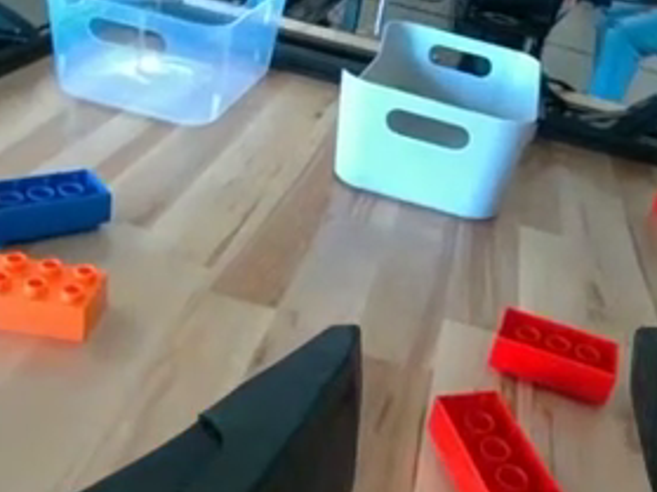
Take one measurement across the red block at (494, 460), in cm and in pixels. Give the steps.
True size ≈ 3.8 cm
Endpoints: (451, 483), (531, 442)
Size in the image = √((531 − 451)² + (483 − 442)²) = 90 px
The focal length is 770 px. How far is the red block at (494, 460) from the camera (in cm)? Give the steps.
Distance = focal length × true size ÷ size in the image = 770 × 3.8 ÷ 90 = 32.5 cm
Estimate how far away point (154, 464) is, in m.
0.066
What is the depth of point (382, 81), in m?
0.634
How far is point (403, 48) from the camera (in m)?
0.679
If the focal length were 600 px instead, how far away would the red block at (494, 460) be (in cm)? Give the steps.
Distance = focal length × true size ÷ size in the image = 600 × 3.8 ÷ 90 = 25.3 cm
